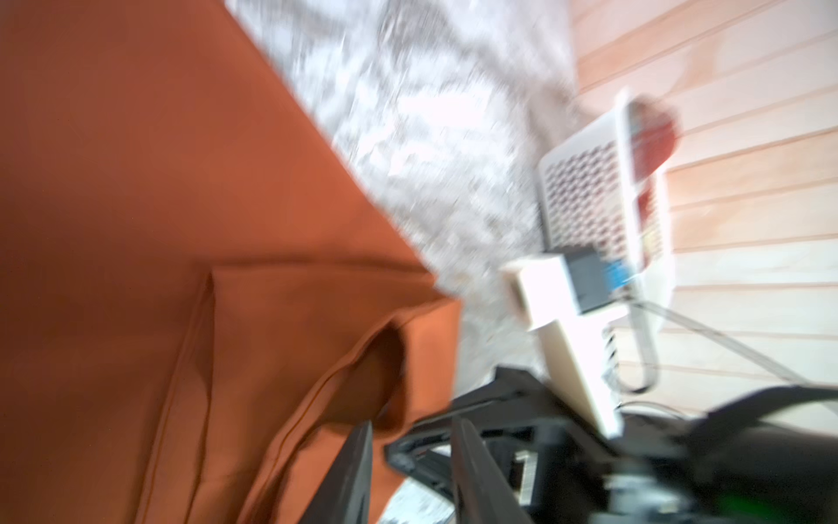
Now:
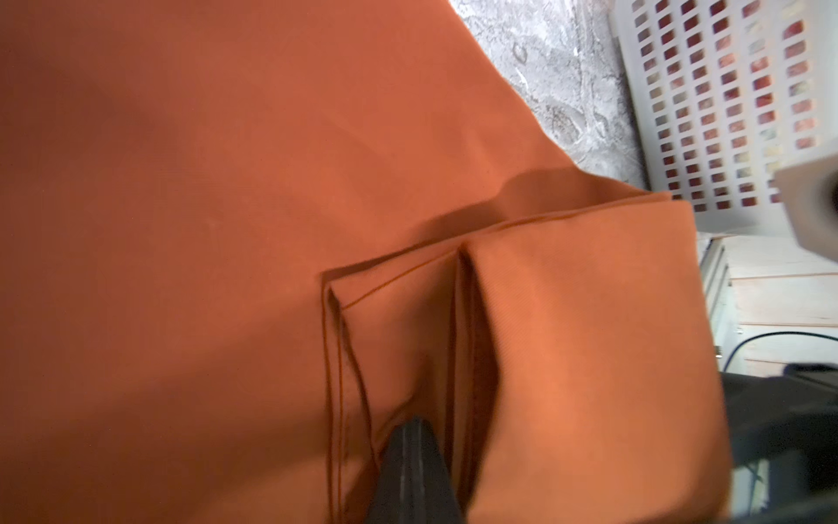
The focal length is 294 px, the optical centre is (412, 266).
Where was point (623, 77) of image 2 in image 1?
[543, 204]
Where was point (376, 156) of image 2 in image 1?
[392, 227]
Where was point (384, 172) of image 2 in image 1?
[395, 235]
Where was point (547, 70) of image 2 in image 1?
[490, 195]
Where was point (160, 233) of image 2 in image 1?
[305, 242]
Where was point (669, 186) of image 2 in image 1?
hidden
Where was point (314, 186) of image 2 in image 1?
[364, 235]
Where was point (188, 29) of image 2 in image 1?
[330, 163]
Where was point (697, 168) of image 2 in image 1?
hidden
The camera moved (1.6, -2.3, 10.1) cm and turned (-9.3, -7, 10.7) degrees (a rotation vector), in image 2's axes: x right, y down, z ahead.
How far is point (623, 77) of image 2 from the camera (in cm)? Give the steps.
In image 1: (543, 204)
Lens distortion: small, but non-square pixels can throw off triangulation
Depth by eye ~ 25.6 cm
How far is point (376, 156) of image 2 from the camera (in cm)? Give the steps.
In image 1: (392, 227)
Lens distortion: small
Without the rotation = (392, 227) rotated by (9.3, 7, -10.7) degrees = (416, 179)
Shift in x = 416 - 376 = 40 px
Pixels from centre = 416 - 412 = 4 px
Depth = (focal length * move right - pixels from centre * move ahead) / shift = (294 * 1.6 - 4 * 10.1) / 40 = (470.4 - 40.4) / 40 = 430 / 40 = 10.8 cm
